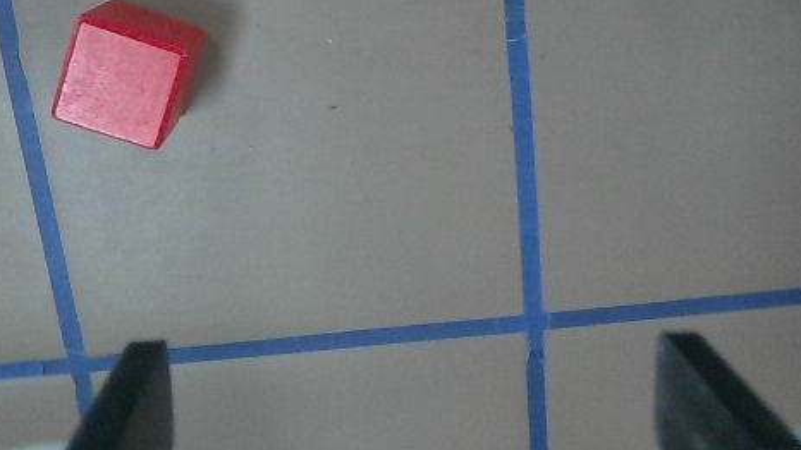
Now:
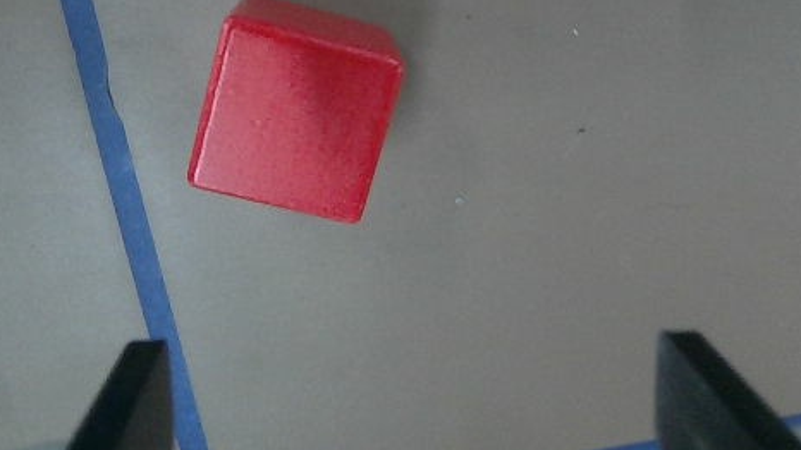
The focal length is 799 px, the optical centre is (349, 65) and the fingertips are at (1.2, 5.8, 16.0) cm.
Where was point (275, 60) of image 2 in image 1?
[109, 45]
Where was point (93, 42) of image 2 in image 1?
[9, 23]
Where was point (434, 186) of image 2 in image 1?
[233, 137]
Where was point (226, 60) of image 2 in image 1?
[77, 42]
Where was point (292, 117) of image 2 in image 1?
[118, 81]
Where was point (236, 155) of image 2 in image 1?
[82, 103]
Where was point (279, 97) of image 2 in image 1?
[110, 68]
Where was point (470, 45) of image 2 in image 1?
[260, 45]
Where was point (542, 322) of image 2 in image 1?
[305, 237]
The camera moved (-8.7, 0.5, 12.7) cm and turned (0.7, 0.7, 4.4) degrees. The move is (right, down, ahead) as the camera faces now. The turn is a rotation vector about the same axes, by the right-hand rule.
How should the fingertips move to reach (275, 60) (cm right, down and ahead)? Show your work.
Same point in image 1: (109, 45)
Lens distortion: small
Without the rotation = (109, 45) rotated by (-0.7, -0.7, -4.4) degrees = (98, 74)
Disparity in x = 98 − 275 = -177 px
Pixels from centre = 98 − 349 = -251 px
Depth = (focal length × move right − pixels from centre × move ahead) / disparity = (799 × (-8.7) − (-251) × 12.7) / (-177) = (-6951.3 − (-3187.7)) / (-177) = -3763.6 / (-177) = 21.3 cm
Right of the camera = (x − centre x) × depth / focal length = (275 − 349) × 21.3 / 799 = -2.0 cm
Down from the camera = (y − centre y) × depth / focal length = (60 − 65) × 21.3 / 799 = -0.1 cm
From the fingertips = (right, down, depth) − fingertips = (-2.0, -0.1, 21.3) − (1.2, 5.8, 16.0) = (-3.2, -5.9, 5.3) cm
Between the fingers? no
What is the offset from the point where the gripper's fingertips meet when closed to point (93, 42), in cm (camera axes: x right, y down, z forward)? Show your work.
Same point in image 1: (9, 23)
Lens distortion: small
Without the rotation = (9, 23) rotated by (-0.7, -0.7, -4.4) degrees = (-4, 59)
Disparity in x = -4 − 93 = -97 px
Pixels from centre = -4 − 349 = -353 px
Depth = (focal length × move right − pixels from centre × move ahead) / disparity = (799 × (-8.7) − (-353) × 12.7) / (-97) = (-6951.3 − (-4483.1)) / (-97) = -2468.2 / (-97) = 25.4 cm
Right of the camera = (x − centre x) × depth / focal length = (93 − 349) × 25.4 / 799 = -8.1 cm
Down from the camera = (y − centre y) × depth / focal length = (42 − 65) × 25.4 / 799 = -0.7 cm
From the fingertips = (right, down, depth) − fingertips = (-8.1, -0.7, 25.4) − (1.2, 5.8, 16.0) = (-9.3, -6.5, 9.4) cm
Between the fingers? no
